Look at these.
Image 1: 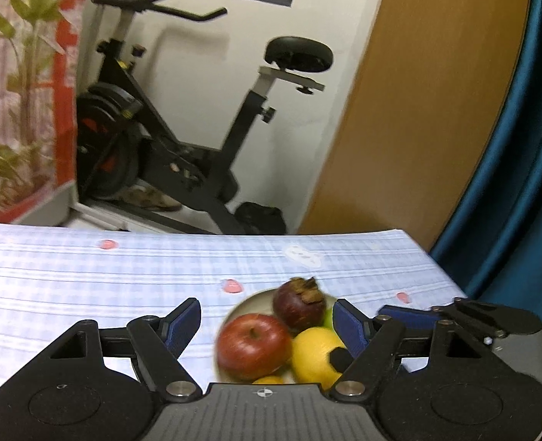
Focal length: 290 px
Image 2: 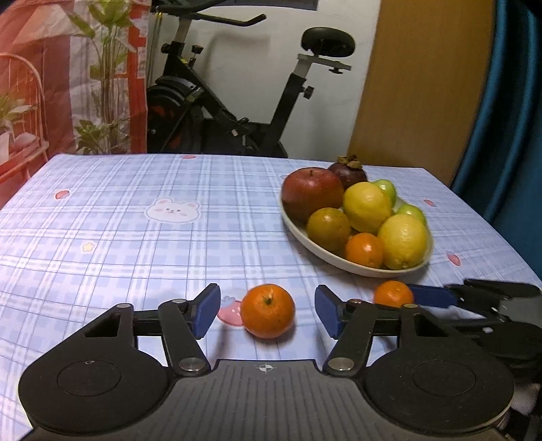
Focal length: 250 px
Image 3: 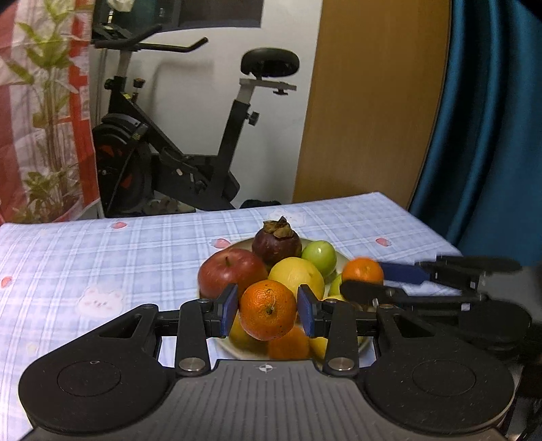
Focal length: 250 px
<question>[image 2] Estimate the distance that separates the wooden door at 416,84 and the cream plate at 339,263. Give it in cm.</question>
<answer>54.5 centimeters.</answer>
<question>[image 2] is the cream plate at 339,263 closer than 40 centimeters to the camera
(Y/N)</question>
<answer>Y.</answer>
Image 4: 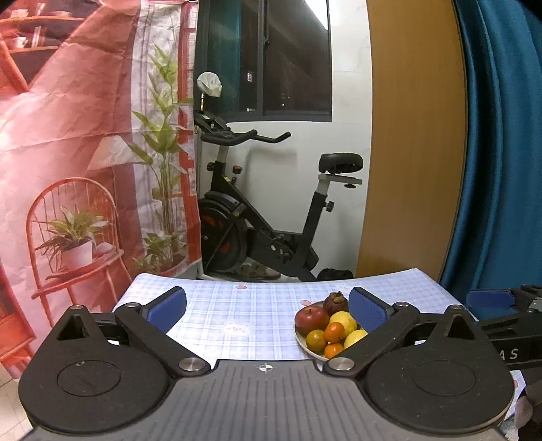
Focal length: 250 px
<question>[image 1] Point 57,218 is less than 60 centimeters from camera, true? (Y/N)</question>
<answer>N.</answer>
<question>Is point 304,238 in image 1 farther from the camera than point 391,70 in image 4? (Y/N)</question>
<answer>N.</answer>
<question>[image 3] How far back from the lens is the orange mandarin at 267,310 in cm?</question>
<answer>13.8 centimeters.</answer>
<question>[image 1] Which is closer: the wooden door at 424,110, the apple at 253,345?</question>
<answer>The apple.</answer>
